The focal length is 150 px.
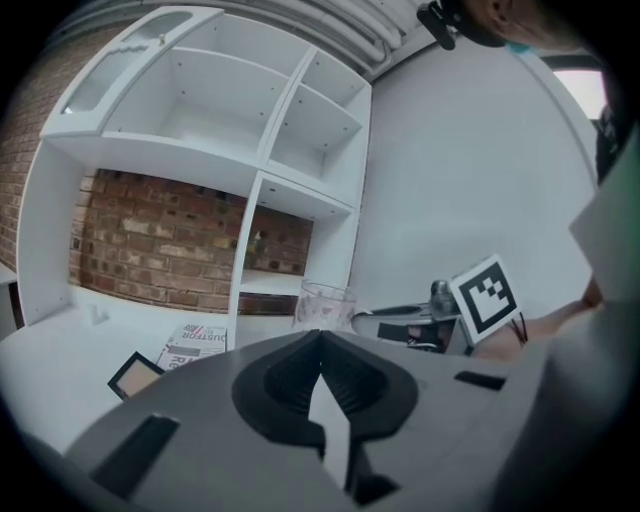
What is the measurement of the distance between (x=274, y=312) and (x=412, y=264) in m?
0.65

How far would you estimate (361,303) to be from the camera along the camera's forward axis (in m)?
0.78

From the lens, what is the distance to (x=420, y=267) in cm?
57.5

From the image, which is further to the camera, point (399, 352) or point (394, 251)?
point (394, 251)

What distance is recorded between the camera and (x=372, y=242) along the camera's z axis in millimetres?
788

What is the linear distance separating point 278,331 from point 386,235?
0.67 m

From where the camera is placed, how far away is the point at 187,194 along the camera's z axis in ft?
1.42

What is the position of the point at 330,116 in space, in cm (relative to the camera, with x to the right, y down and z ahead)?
(3.7, -48.3, 41.8)

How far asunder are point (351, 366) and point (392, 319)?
0.11m

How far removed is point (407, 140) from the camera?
663mm

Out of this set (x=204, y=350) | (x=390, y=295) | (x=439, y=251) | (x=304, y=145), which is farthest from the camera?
(x=390, y=295)

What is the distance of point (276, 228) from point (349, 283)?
51.7 centimetres

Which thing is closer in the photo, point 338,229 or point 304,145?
point 338,229

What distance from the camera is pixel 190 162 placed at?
0.848 feet

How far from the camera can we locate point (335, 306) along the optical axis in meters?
0.18

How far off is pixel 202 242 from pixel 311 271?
0.43 m

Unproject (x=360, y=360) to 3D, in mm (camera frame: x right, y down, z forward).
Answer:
(21, 52, 67)

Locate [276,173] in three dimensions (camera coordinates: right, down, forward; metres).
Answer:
(-0.098, -0.184, 0.307)

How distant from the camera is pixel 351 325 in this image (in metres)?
0.20

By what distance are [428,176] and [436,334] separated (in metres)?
0.74

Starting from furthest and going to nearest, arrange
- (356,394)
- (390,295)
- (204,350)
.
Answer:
(390,295)
(204,350)
(356,394)

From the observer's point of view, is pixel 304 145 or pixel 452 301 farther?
pixel 304 145

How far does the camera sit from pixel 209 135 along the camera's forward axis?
384mm
